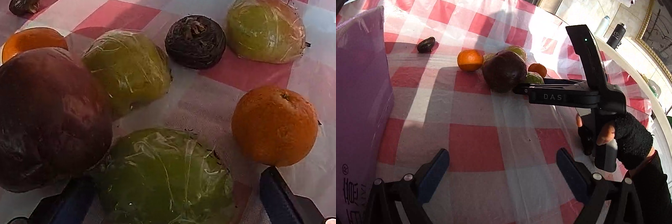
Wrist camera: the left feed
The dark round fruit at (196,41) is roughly 38 mm across.
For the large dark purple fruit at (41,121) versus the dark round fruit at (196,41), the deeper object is the dark round fruit.
